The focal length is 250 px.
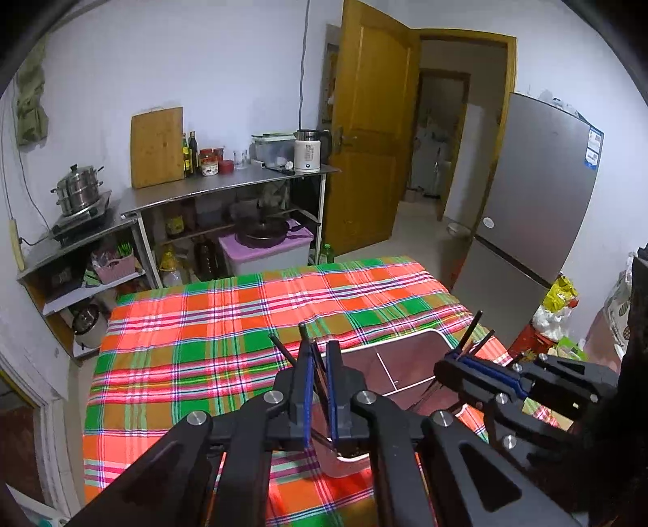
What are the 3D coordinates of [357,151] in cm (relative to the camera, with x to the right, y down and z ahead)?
(24.0, -87.7, 148.3)

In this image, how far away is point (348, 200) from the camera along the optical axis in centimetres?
168.0

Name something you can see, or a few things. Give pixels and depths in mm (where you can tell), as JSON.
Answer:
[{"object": "steamer pot", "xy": [79, 191]}, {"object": "pink-white utensil basket", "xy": [407, 340], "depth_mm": 251}, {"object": "fridge", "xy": [535, 211]}, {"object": "steel shelf", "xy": [228, 180], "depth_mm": 1112}, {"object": "plaid tablecloth", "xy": [243, 324], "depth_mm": 417}]

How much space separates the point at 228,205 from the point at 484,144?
2690 millimetres

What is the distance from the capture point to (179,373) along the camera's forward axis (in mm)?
314

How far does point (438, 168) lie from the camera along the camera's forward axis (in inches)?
132.03

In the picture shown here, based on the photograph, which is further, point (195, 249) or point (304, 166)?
point (195, 249)

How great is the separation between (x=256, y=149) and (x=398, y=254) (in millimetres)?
1424

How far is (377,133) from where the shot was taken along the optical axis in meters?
1.499

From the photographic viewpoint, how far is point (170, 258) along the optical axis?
127.5cm

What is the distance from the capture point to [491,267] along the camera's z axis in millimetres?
1030

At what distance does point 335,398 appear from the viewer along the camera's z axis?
7.9 centimetres

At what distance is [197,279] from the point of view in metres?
1.568

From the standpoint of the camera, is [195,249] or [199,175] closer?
[199,175]

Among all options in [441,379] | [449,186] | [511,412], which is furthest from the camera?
[449,186]

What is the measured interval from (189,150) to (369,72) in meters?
1.227

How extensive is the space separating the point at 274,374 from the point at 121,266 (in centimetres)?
102.4

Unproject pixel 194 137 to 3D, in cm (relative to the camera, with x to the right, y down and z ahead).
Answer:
(-73.0, -84.0, 111.7)
